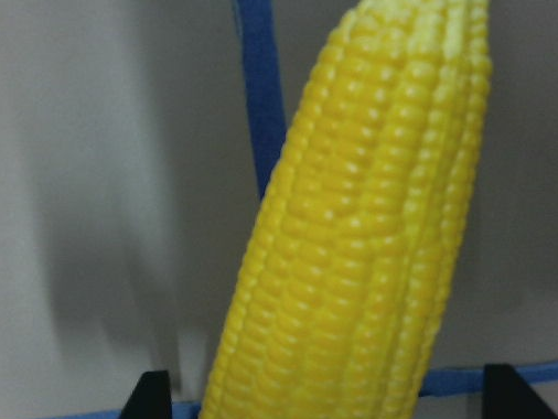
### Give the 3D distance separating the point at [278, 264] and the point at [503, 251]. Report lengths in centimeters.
7.6 cm

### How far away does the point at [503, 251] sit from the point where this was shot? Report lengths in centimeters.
15.1 cm

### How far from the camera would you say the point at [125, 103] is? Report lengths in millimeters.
138 mm

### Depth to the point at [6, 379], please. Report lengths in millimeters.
159 mm

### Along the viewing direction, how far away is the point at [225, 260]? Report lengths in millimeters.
151 mm

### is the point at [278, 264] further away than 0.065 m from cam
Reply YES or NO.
YES

